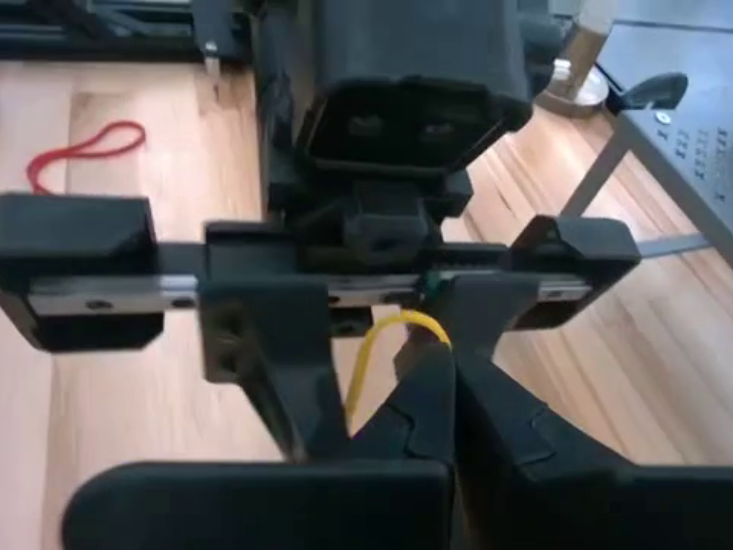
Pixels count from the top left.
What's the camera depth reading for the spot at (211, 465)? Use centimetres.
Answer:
3.8 cm
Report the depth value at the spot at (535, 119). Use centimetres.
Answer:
50.3 cm
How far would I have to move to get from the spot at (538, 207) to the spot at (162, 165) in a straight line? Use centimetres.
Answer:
30.1 cm
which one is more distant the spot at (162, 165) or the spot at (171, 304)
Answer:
the spot at (162, 165)
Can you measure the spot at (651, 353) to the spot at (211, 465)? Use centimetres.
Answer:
36.9 cm
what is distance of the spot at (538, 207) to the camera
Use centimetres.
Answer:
41.6 cm
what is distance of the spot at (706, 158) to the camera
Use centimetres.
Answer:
25.0 cm
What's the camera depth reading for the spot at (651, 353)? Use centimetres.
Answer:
33.5 cm
